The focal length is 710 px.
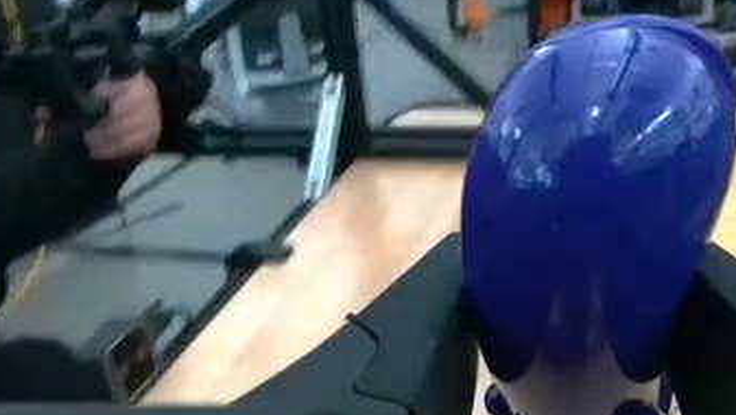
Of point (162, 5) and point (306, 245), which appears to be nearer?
point (306, 245)

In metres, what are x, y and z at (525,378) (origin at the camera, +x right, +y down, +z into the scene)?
(0.019, 0.020, 0.084)

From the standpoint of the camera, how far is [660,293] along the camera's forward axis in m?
0.08

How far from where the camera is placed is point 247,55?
3061mm

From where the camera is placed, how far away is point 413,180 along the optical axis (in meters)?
0.80

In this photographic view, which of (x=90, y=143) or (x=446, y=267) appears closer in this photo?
(x=446, y=267)

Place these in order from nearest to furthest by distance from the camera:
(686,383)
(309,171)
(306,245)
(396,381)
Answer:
1. (396,381)
2. (686,383)
3. (306,245)
4. (309,171)

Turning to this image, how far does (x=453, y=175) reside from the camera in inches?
31.62

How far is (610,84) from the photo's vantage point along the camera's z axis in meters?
0.07

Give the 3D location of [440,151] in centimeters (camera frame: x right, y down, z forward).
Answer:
(8.8, -6.7, 84.6)

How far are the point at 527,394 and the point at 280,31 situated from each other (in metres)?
2.99

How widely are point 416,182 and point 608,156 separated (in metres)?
0.73

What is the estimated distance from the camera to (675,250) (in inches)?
2.97

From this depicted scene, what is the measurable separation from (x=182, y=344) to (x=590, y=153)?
1.789 feet

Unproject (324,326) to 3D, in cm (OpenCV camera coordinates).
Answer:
(-3.1, 9.2, 57.9)

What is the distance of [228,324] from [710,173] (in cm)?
55.4

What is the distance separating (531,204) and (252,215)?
32.90 inches

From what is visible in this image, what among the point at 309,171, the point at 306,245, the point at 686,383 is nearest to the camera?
the point at 686,383

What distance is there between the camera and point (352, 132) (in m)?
0.87

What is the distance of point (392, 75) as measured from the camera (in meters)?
3.94

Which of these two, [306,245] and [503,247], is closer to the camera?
[503,247]

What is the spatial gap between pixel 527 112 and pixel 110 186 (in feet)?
2.87

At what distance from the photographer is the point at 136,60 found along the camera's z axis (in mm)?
800
